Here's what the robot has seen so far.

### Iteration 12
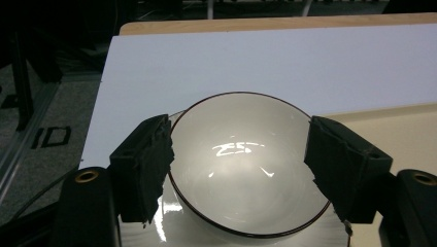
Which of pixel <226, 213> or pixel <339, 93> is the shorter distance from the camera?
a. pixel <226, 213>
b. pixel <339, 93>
a
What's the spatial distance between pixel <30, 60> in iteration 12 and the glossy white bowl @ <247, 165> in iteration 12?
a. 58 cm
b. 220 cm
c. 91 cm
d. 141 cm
d

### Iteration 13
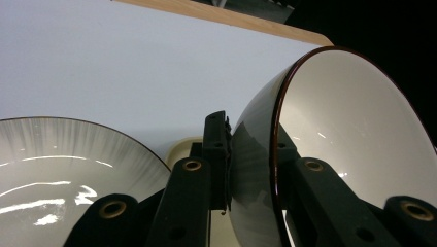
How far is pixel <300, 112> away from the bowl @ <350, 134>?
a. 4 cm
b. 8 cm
a
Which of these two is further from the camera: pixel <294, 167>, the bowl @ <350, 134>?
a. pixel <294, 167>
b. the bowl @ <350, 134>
b
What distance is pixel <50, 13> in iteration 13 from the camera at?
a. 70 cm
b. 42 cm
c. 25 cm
c
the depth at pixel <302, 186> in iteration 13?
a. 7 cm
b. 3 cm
a
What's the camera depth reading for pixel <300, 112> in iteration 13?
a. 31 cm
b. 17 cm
b
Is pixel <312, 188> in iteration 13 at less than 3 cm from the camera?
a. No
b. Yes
a
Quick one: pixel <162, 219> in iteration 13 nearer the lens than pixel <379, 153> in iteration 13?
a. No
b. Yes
b
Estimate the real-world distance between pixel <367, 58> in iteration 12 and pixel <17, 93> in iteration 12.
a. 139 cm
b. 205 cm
a
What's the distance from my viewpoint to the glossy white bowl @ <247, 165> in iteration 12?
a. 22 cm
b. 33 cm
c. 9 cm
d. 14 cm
a
